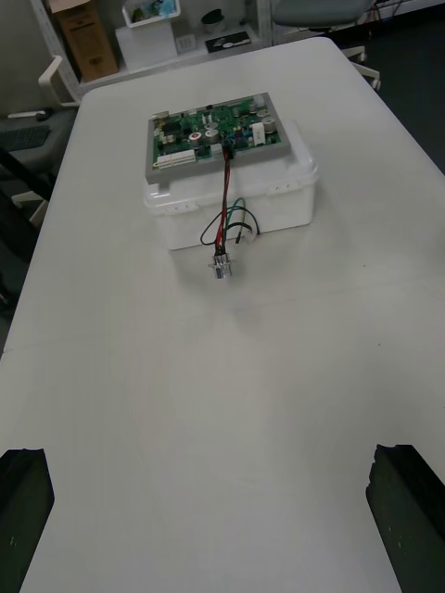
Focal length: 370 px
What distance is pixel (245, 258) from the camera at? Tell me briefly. Pixel (245, 258) lies at roughly 57.5 centimetres from the camera.
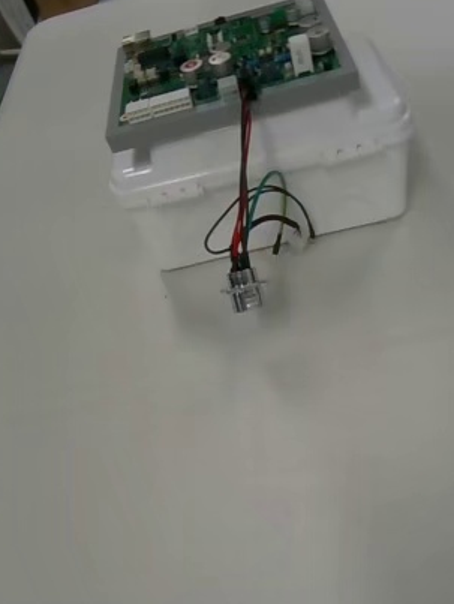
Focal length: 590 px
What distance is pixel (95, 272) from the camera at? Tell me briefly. Pixel (95, 272) lies at roughly 61.2 centimetres from the camera.
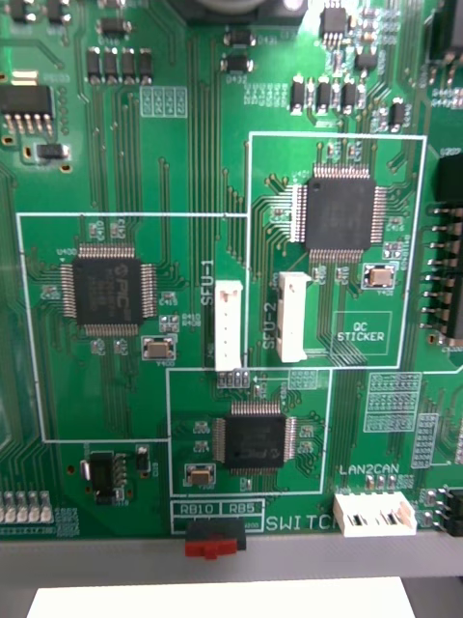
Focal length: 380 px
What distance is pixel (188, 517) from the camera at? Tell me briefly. Pixel (188, 517) lies at roughly 6.6 centimetres from the camera.
